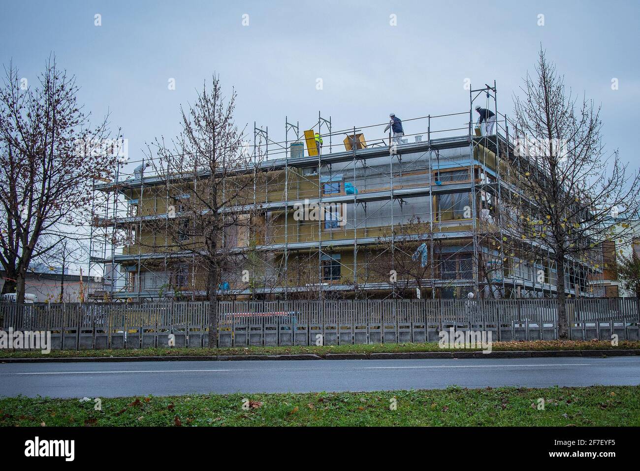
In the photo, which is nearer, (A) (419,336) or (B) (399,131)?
(A) (419,336)

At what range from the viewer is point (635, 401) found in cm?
703

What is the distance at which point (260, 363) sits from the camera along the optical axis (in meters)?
15.9

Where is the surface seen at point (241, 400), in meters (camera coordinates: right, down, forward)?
(-1.01, 2.13, 7.68)

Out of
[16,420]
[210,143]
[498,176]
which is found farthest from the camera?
[498,176]

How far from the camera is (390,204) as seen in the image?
116 feet

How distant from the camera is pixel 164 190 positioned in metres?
24.9

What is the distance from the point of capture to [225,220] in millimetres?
23328

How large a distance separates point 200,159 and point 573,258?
18.5 meters

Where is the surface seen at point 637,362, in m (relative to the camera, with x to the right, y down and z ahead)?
(7.59, 3.04, 14.18)

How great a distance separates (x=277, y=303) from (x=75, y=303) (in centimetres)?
796

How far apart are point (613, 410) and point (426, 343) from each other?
47.3 ft

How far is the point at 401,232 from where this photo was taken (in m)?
31.6

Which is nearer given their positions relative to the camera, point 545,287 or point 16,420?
point 16,420

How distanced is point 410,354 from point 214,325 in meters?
7.86

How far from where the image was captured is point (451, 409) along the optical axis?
6941 mm

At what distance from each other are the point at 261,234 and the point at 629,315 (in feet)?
63.4

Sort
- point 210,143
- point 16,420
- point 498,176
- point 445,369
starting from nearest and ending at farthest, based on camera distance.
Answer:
point 16,420, point 445,369, point 210,143, point 498,176

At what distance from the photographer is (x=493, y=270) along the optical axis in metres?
28.7

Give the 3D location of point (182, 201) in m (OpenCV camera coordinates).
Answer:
(-5.31, -1.33, 23.00)

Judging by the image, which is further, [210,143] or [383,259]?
[383,259]

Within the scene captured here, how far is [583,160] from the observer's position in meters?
21.0

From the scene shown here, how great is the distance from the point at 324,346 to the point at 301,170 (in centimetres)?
2030
